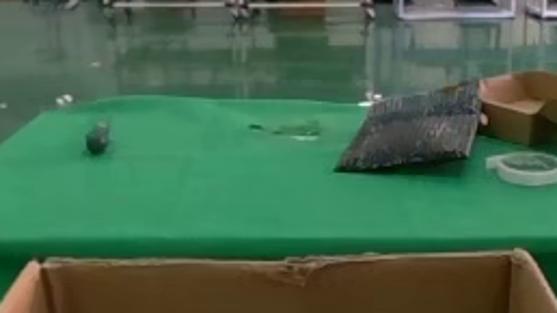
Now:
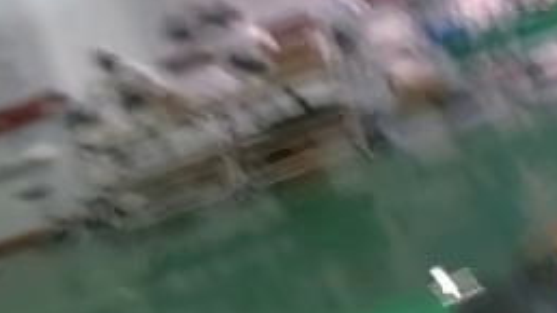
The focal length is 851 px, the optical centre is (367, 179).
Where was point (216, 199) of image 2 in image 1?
[211, 6]
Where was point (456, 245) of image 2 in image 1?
hidden
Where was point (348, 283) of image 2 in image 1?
hidden
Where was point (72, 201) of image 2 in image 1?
out of view
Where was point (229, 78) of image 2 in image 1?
out of view
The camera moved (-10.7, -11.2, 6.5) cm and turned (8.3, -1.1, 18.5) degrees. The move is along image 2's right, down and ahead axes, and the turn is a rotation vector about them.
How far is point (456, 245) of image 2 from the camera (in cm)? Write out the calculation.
Match in image 1: hidden, so can't triangulate
Depth by eye: about 466.0 cm
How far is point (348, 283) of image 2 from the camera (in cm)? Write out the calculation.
Match in image 1: hidden, so can't triangulate
Depth by eye: about 459.3 cm
